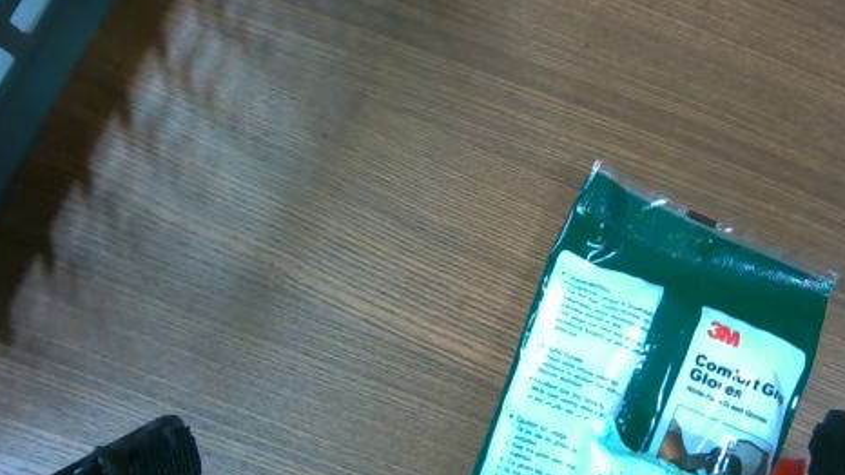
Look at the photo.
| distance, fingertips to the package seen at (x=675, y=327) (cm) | 19.2 |
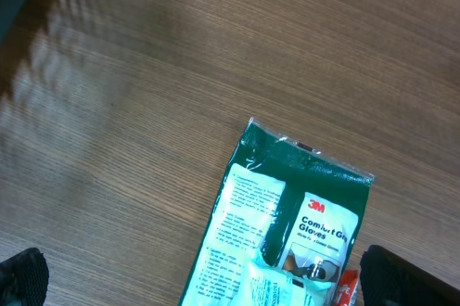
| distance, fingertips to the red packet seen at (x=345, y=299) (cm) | 21.3 |
